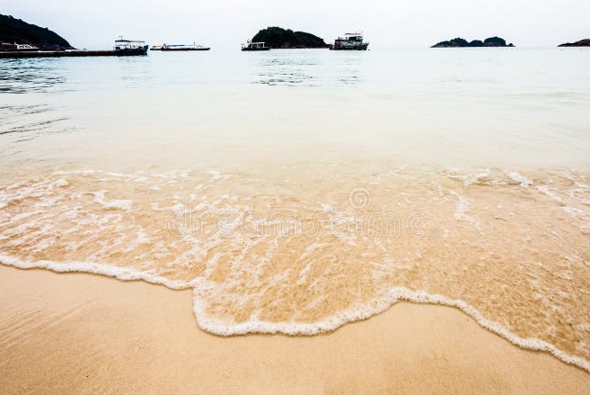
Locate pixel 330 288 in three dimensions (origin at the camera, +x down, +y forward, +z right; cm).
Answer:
(109, 356, 42)

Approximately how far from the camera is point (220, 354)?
2.78 m

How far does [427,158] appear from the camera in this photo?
7774 mm

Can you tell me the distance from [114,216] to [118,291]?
2.07m

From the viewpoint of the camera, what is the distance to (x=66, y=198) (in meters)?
5.81

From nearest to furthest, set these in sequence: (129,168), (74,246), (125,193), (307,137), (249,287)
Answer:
(249,287) → (74,246) → (125,193) → (129,168) → (307,137)

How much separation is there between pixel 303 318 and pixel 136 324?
1.73 metres

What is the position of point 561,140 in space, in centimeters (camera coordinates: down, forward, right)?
(-173, 913, 823)

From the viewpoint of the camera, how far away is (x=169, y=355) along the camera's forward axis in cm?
277

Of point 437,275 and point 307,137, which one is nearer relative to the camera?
point 437,275

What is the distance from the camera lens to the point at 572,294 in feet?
11.0

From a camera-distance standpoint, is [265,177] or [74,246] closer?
[74,246]

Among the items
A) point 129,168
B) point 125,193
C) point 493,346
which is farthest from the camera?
point 129,168

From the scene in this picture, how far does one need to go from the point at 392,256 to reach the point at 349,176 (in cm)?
290

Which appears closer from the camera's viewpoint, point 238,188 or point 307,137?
point 238,188

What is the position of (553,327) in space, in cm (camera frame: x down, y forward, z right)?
(134, 297, 267)

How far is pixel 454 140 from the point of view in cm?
926

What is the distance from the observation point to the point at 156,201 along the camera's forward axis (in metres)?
5.71

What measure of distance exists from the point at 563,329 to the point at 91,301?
5081mm

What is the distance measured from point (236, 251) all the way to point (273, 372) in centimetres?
194

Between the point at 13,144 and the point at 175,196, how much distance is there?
6.65 metres

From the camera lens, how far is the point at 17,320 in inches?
125

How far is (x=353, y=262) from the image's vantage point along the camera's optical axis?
4011 mm
